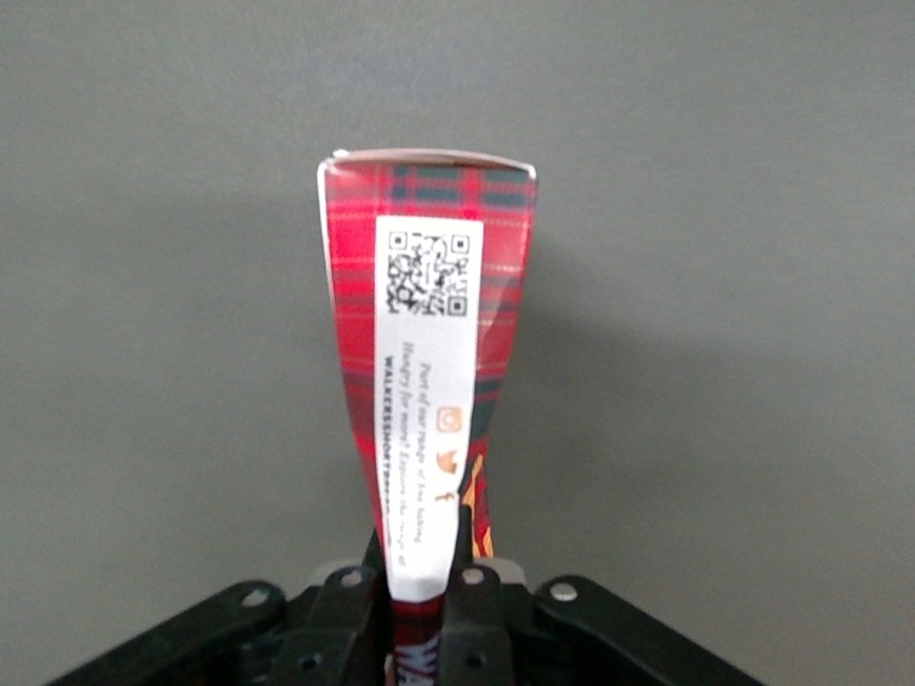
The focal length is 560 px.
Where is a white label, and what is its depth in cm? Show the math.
Pixel: (426, 257)
Opposite edges: (413, 601), (430, 218)
Size in pixels = sqrt((430 - 413)^2 + (601 - 218)^2) = 383 px
Actual size: about 7.8 cm
Depth = focal length * actual size / size in pixels = 560 * 7.8 / 383 = 11.4 cm
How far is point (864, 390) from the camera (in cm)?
26.7
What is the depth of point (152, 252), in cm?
25.2
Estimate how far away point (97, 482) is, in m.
0.284
